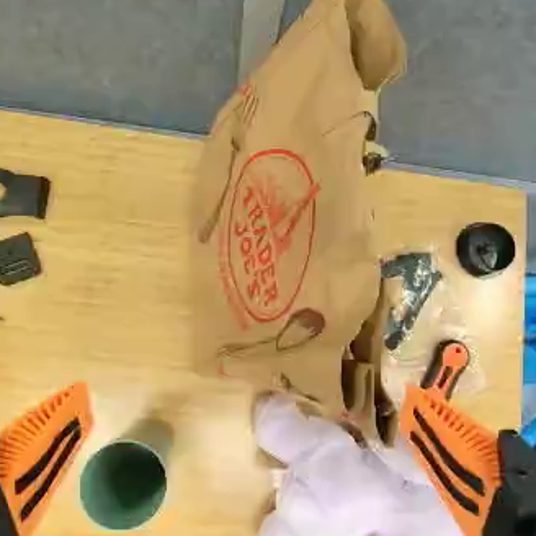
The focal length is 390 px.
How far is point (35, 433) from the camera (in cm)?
13.8
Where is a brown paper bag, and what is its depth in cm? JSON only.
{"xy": [286, 265], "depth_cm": 39.4}
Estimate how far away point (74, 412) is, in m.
0.163
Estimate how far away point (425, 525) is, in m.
0.418
